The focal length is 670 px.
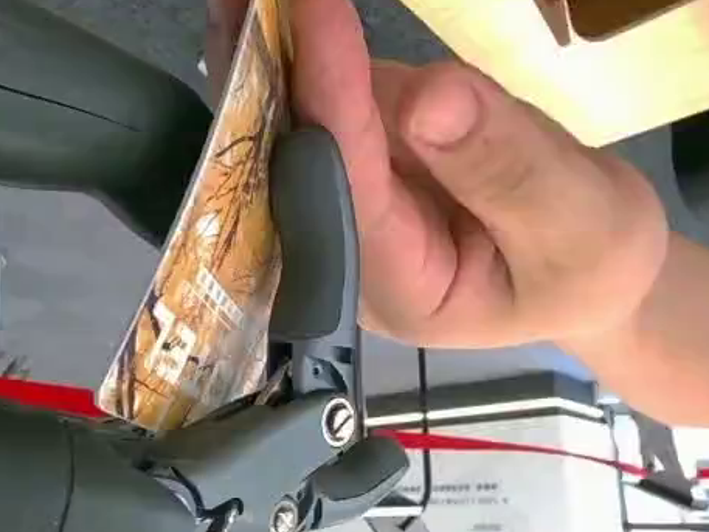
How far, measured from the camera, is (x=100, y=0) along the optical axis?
1.381 m

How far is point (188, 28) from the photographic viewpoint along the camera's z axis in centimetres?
148.7

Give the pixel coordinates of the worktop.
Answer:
[604,48]

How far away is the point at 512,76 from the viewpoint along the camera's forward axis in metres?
0.485

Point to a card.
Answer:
(216, 241)

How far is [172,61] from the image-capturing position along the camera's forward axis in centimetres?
159.1
